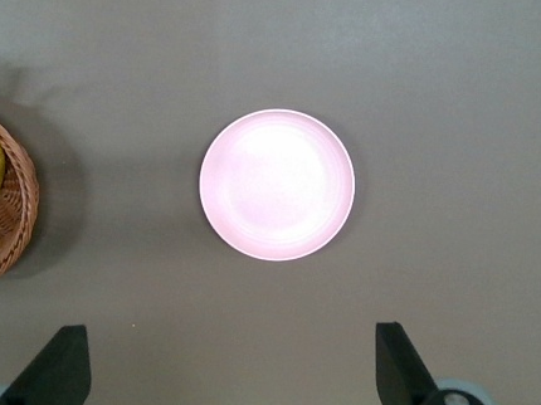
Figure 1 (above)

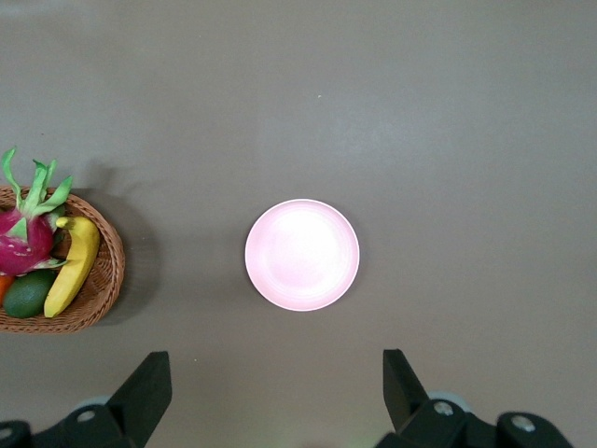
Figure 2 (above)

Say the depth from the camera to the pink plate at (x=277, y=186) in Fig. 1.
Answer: From where the picture was taken, the pink plate at (x=277, y=186) in Fig. 1 is about 63.0 cm away.
